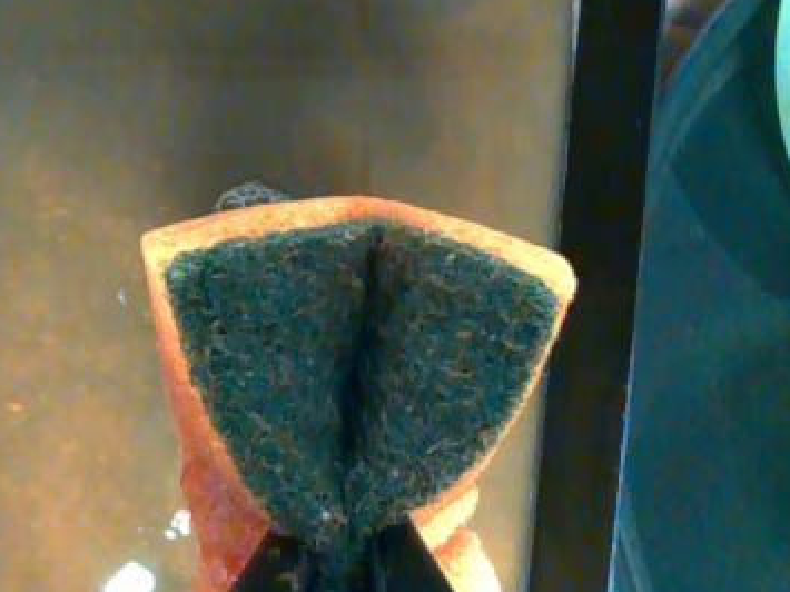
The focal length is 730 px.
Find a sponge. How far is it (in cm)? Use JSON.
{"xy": [361, 317], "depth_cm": 8.8}
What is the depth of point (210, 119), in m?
0.208
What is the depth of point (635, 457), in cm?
22.3
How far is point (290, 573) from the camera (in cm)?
7.3
